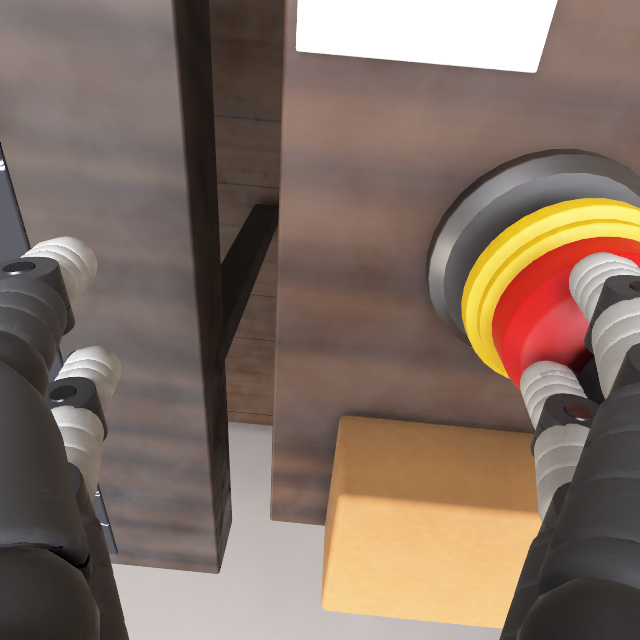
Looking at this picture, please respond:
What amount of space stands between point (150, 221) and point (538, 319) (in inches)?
6.64

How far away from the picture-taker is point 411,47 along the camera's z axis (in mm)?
166

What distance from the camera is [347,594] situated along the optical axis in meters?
0.262

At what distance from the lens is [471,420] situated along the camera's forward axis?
265mm

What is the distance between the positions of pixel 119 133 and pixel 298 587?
980mm

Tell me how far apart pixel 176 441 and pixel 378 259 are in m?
0.176

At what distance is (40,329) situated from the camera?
88mm

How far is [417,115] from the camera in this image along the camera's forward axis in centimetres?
18.0

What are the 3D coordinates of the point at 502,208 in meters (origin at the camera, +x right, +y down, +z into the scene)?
(0.074, -0.045, 0.183)

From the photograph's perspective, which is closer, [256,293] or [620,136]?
[620,136]

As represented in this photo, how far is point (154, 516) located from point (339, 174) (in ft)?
0.924

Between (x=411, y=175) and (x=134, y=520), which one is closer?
(x=411, y=175)

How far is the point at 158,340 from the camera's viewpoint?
0.247 metres

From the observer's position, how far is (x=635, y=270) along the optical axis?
111 millimetres

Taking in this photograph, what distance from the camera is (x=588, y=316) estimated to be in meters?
0.111

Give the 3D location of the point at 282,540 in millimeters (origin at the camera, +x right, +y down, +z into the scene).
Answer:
(-85, 498, 1020)

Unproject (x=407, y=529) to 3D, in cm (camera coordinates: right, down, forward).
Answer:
(4.4, 10.4, 22.5)

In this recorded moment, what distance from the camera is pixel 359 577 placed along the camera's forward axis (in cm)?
25.1

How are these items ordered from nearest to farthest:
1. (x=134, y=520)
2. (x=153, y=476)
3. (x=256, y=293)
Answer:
(x=153, y=476) → (x=134, y=520) → (x=256, y=293)

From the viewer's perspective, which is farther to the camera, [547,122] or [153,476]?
[153,476]

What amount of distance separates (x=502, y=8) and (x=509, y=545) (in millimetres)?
235

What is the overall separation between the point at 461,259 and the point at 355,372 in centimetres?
8.8

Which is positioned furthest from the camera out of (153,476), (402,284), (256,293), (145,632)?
(256,293)
